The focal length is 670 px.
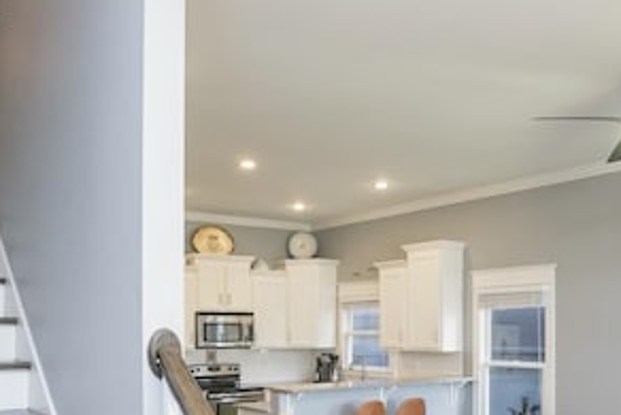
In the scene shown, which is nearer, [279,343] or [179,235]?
[179,235]

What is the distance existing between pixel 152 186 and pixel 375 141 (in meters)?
3.45

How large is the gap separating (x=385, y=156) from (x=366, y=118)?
968 millimetres

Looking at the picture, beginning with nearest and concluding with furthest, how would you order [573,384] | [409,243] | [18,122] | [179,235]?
1. [179,235]
2. [18,122]
3. [573,384]
4. [409,243]

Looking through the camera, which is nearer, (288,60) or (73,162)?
(73,162)

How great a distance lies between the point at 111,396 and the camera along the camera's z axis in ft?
6.27

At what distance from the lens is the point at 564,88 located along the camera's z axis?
396 centimetres

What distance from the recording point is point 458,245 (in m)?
6.72

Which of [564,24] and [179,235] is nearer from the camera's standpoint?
[179,235]

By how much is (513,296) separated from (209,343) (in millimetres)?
3438

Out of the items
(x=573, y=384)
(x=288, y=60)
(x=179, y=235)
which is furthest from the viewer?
(x=573, y=384)

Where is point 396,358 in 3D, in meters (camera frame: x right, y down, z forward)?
(0.96, 1.69, 7.22)

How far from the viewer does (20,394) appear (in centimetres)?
255

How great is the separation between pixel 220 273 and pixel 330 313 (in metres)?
1.44

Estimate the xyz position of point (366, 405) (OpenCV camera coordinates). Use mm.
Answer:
(480, 1675, 5445)

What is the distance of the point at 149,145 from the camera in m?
1.81

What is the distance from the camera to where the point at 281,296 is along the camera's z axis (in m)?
8.12

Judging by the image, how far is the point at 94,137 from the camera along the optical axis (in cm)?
217

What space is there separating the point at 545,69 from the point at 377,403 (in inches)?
121

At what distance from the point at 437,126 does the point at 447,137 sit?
0.26 meters

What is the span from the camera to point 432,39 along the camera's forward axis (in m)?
3.39

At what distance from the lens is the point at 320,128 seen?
4833mm

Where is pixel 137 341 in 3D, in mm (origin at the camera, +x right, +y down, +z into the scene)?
(-463, 363, 1775)
